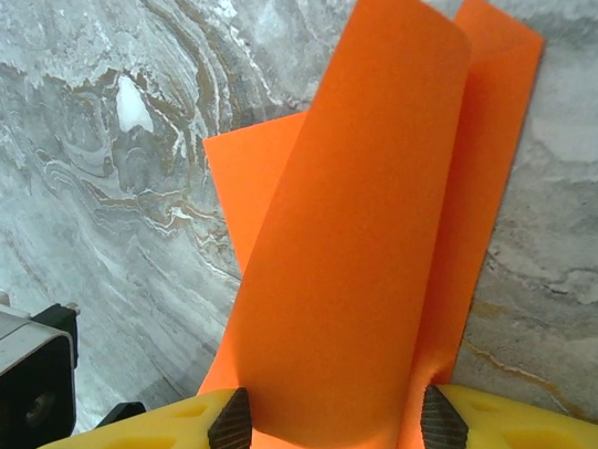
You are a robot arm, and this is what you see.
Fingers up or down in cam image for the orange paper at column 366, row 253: Up.
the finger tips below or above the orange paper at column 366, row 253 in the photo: Below.
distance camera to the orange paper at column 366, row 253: 0.07 m.
